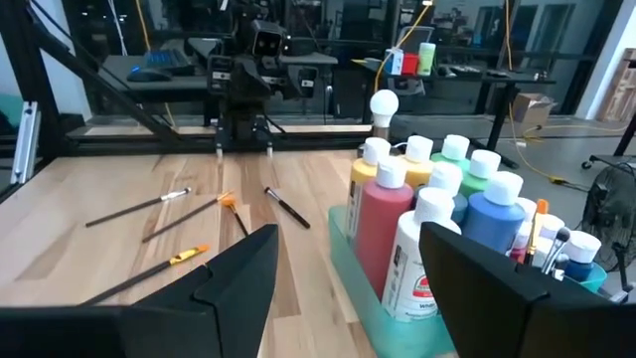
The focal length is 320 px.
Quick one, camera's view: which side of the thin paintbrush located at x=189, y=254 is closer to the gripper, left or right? right
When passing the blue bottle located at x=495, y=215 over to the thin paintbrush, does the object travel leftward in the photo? yes
